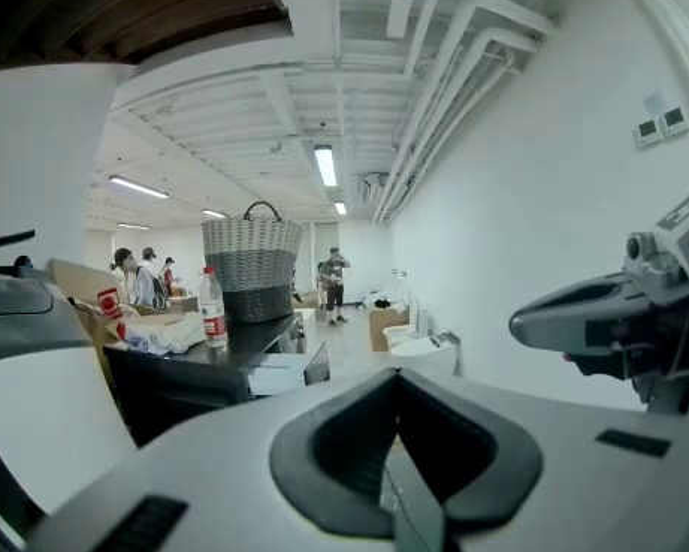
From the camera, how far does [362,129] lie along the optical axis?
2.27m

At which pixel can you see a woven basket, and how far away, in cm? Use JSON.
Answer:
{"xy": [254, 265], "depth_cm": 87.1}

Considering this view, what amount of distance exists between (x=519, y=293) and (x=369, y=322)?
2247mm

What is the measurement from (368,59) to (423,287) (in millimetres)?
2723

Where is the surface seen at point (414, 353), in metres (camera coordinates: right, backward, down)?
(0.643, -2.021, 0.749)

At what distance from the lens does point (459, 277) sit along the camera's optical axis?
198.5cm

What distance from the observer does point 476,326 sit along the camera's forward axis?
171.3cm

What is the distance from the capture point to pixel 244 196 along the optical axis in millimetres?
4511

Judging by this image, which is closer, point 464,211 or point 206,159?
point 464,211

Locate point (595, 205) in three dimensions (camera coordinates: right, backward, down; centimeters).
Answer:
(104.0, -56.2, -28.4)

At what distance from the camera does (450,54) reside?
84.0 cm

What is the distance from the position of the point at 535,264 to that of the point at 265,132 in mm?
3000

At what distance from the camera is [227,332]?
30.05 inches

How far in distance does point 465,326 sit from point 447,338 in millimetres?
331

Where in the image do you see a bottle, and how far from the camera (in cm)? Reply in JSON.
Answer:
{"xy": [214, 305], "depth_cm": 61.8}

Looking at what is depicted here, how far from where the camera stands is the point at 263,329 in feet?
2.62

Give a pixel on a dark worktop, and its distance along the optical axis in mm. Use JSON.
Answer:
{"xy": [214, 359], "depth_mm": 535}

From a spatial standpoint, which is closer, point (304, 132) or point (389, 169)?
point (304, 132)

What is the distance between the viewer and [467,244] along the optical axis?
1814mm
